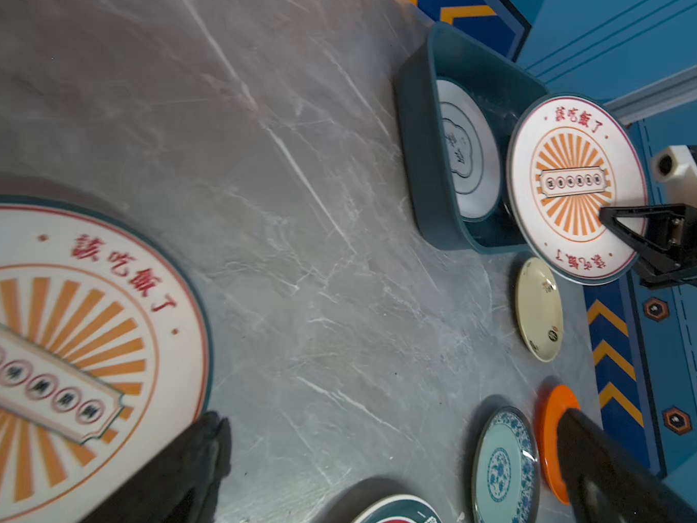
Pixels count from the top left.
What left-right shift would put the TCP in line with the blue patterned plate at x=505, y=464? No need to be exact.
Right by 147 mm.
What's the forward offset of the blue patterned plate at x=505, y=464 from the fingertips along the tool axis? No need to be exact.
205 mm.
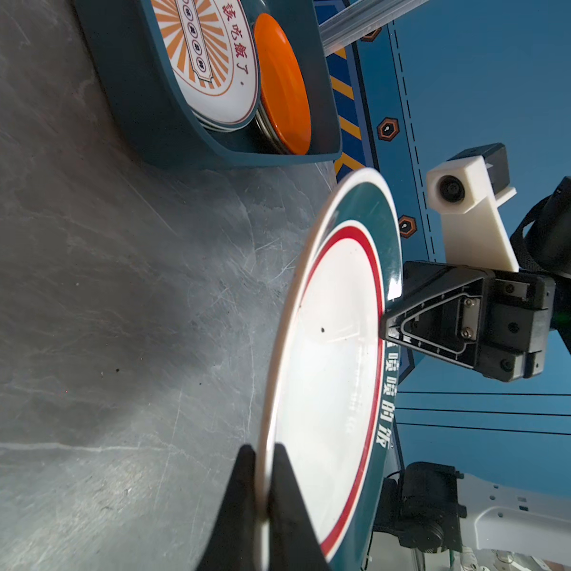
What left-right shift would put the TCP in line with the white sunburst plate at x=205, y=30? No need to be exact.
Left by 46 mm.
What's the forward offset of the white sunburst plate at x=205, y=30 from the fingertips along the tool axis? No need to be exact.
286 mm.
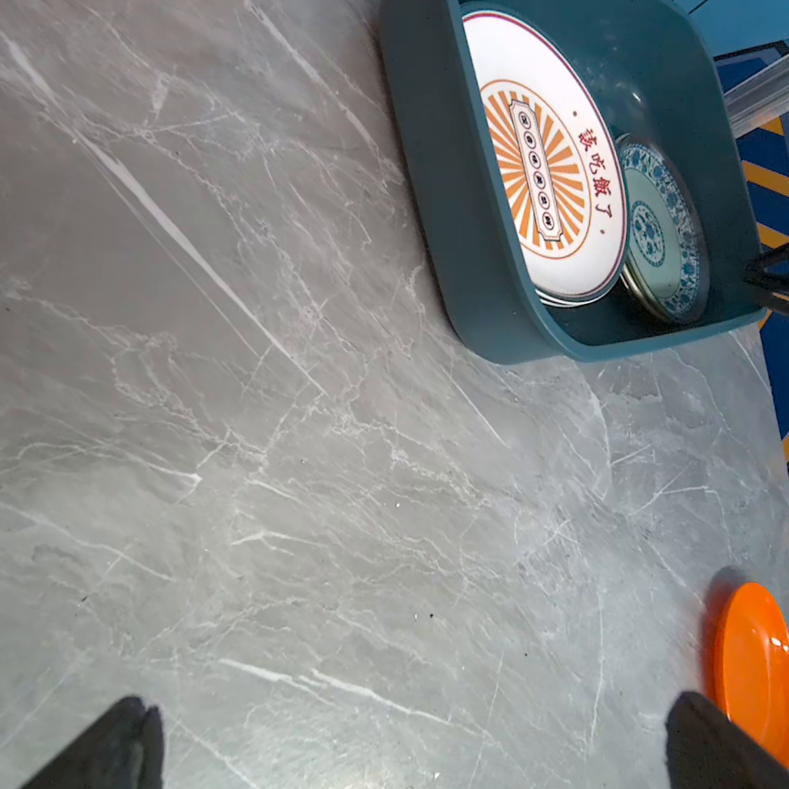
What left-right shift would put the TCP in line with the white sunburst plate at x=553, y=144? No need to be exact.
Right by 100 mm.
What's the forward offset of the white sunburst plate from the fingertips along the tool axis? No need to be exact.
343 mm.
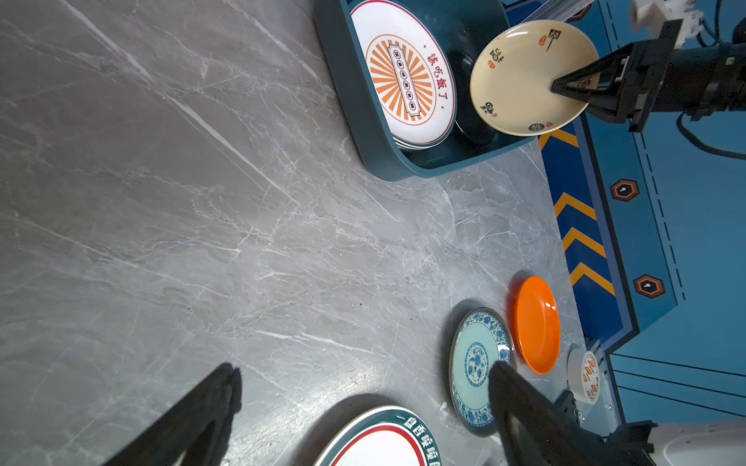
What left-right shift would put the TCP in line with the blue patterned plate at x=483, y=342? No need to be exact.
Right by 180 mm.
What's the forward offset of the blue patterned plate at x=483, y=342 from the fingertips along the tool axis? No need to be exact.
211 mm.
